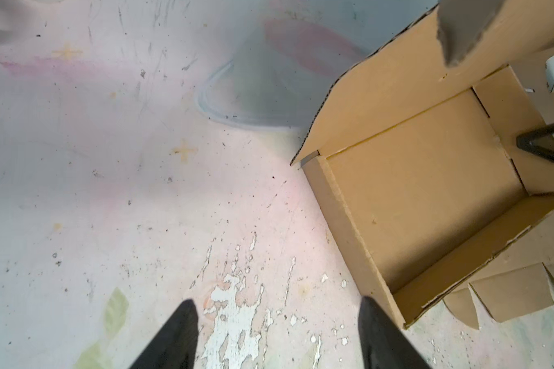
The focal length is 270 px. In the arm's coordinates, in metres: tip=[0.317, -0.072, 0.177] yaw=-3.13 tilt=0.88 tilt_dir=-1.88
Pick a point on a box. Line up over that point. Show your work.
Box: pixel (429, 190)
Where the gripper would land: (202, 280)
Offset right in the picture ≈ 0.265 m
Offset up in the picture ≈ 0.090 m
Picture right, in the arm's axes = (cos(yaw), sin(yaw)) = (cos(-3.13), sin(-3.13)) = (-1.000, -0.012)
Picture up, in the arm's axes = (-sin(yaw), cos(yaw)) = (0.012, -1.000)
Move = offset right * picture right + offset up * picture up = 0.265 * (-1.000, -0.012) + 0.090 * (0.012, -1.000) = (-0.264, -0.093) m
Target = tip + move = (0.317, -0.072) + (-0.264, -0.093) = (0.053, -0.165) m
Length of the move = sqrt((-0.264)^2 + (-0.093)^2) = 0.280 m
Lined up before the move (within 0.02 m)? 0.280 >= 0.02, so no
